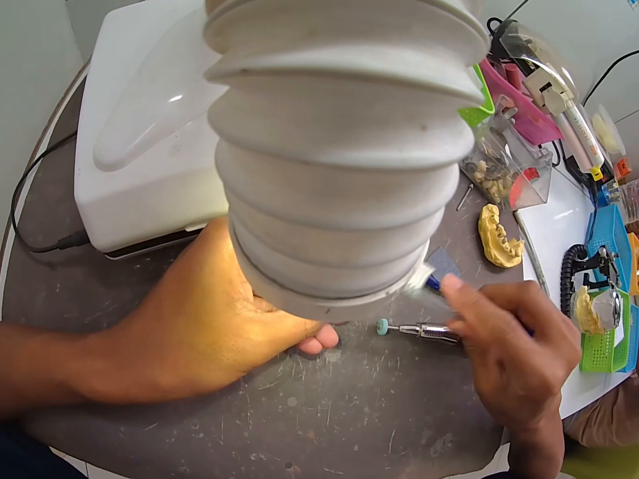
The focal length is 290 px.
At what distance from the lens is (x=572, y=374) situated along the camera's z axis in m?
0.274

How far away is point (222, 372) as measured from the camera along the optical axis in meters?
0.107

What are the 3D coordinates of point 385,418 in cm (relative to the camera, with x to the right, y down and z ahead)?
(5.0, 13.5, 18.7)

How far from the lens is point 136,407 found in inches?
5.55

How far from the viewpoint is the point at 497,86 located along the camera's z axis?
285 mm

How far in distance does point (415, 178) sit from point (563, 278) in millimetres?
403

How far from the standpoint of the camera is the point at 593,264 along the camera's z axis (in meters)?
0.273

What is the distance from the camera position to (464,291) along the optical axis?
0.473 feet

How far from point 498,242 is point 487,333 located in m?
0.141

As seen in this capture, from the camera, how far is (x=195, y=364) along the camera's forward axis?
10.2cm

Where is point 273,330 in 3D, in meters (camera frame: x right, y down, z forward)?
(-0.020, 0.039, 0.122)

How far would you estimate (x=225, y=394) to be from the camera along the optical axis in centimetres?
16.2

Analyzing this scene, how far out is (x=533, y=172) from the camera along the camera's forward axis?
0.245 metres

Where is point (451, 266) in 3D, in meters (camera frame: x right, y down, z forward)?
(0.115, 0.022, 0.235)

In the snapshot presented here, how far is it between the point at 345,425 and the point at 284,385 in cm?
5.7
